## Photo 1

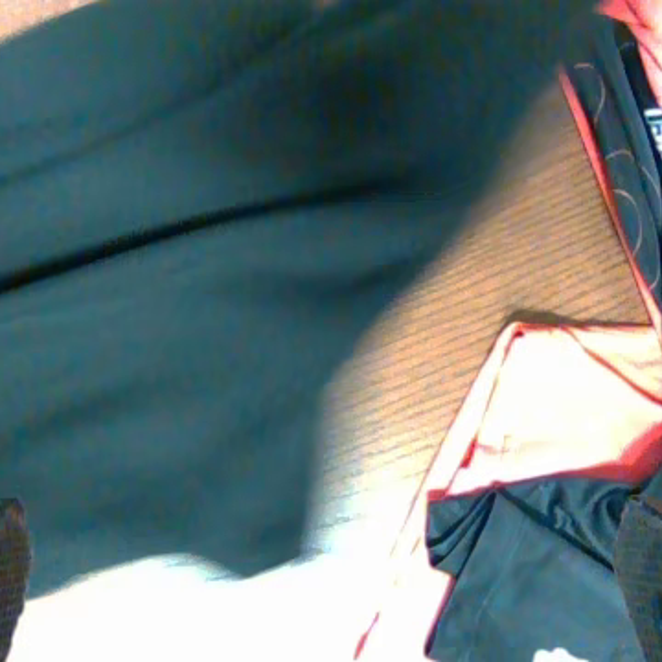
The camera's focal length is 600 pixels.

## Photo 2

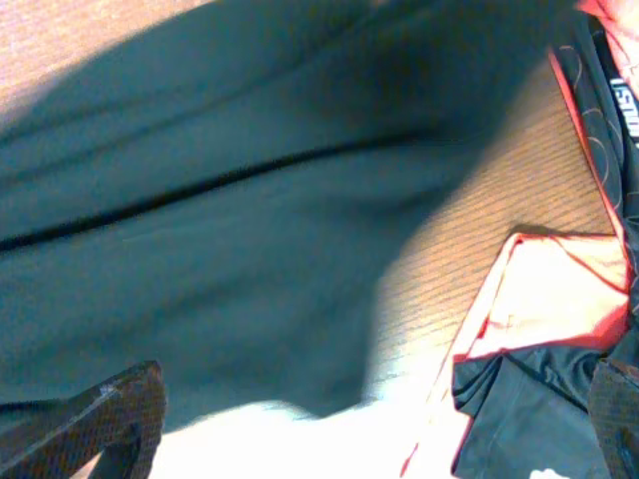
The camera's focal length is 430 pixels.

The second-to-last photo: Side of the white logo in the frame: right.
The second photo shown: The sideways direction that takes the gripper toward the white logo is right.
